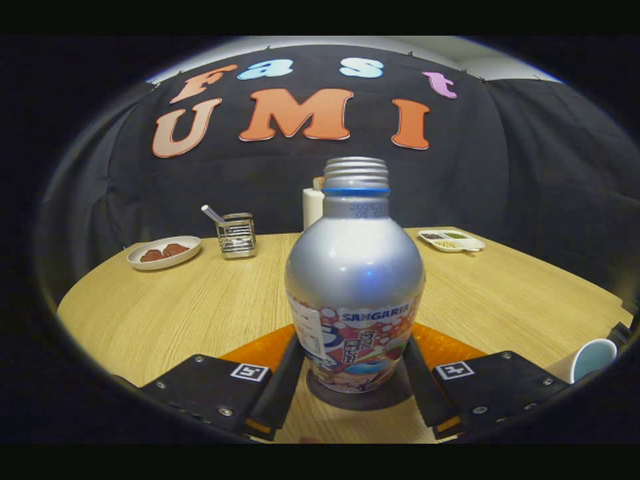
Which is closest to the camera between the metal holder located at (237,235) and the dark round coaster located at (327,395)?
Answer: the dark round coaster
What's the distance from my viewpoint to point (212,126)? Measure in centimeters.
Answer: 52.4cm
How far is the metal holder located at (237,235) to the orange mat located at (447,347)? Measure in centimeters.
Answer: 37.6cm
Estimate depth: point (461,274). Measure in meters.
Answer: 0.263m
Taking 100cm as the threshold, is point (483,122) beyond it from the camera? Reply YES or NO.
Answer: NO
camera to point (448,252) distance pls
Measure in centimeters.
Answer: 36.2cm
